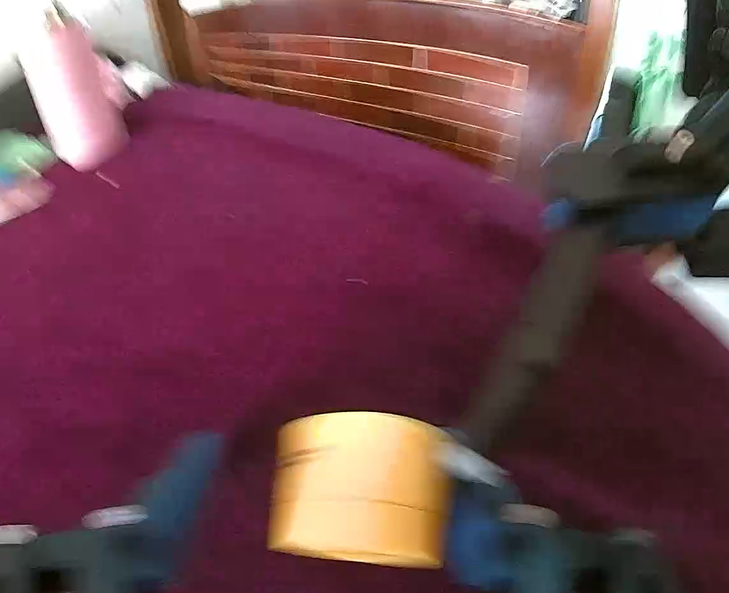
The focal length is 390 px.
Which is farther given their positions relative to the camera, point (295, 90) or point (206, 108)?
point (295, 90)

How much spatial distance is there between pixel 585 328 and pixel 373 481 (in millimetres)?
130

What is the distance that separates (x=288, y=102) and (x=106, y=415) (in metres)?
0.999

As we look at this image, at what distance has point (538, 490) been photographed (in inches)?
4.32

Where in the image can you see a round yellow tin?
(359,488)

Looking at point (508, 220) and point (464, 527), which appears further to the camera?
point (508, 220)

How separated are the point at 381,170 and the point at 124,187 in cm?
17.7

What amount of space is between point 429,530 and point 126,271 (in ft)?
0.592

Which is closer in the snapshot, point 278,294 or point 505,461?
point 505,461

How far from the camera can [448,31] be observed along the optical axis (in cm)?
62.3

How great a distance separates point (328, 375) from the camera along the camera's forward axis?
0.452ft

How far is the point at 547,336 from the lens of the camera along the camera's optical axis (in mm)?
94

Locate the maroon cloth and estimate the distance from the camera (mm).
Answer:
(252, 265), 176 mm

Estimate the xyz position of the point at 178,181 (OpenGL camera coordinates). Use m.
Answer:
(-0.120, 0.079, -0.231)

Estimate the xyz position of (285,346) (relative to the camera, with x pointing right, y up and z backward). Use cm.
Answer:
(-3.0, -1.9, -14.6)

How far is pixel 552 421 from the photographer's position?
0.416 feet

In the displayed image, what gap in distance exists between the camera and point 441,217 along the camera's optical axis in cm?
20.2

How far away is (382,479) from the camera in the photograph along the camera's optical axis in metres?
0.076

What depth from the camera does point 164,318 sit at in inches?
6.04
